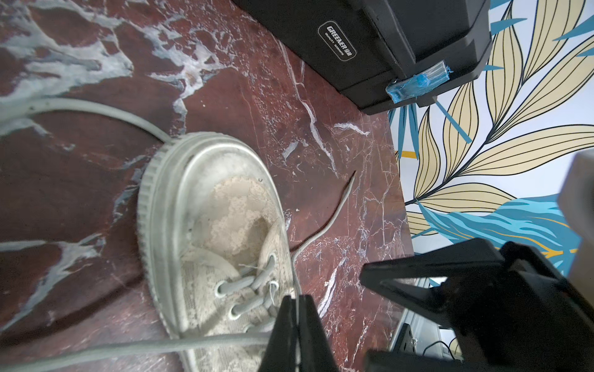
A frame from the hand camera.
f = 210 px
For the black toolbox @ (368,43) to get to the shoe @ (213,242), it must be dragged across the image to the left.
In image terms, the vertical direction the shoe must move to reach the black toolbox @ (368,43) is up.
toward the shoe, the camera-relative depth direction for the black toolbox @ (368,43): closer
